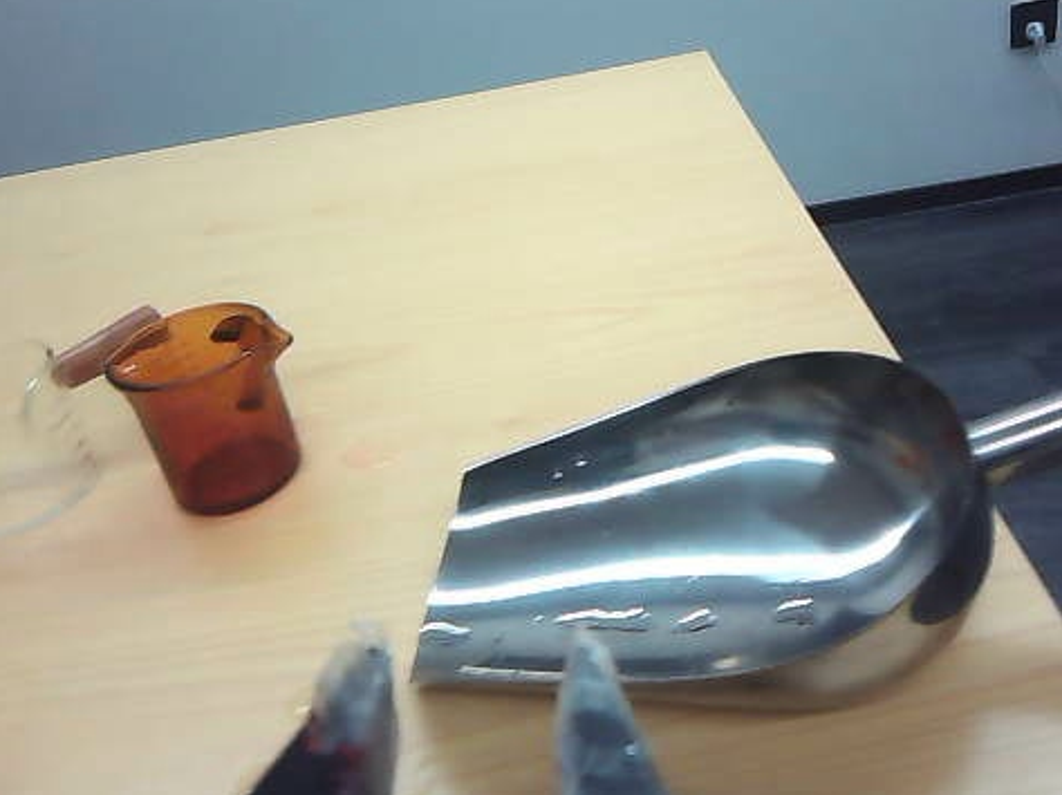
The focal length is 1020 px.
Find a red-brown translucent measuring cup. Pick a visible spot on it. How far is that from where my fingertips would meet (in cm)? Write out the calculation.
Where the fingertips would meet: at (479, 664), depth ≈ 9.6 cm
Red-brown translucent measuring cup: at (196, 377), depth ≈ 36.2 cm
Ahead = object depth - fingertip depth = 36.2 - 9.6 = 26.6 cm
Right of the fingertips ≈ -12.6 cm
Down from the fingertips ≈ 0.2 cm
Distance = √(ahead² + right² + down²) = √(26.6² + (-12.6)² + 0.2²) = 29.4 cm
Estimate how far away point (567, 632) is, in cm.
29.0
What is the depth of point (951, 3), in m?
1.874
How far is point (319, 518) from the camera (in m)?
0.374
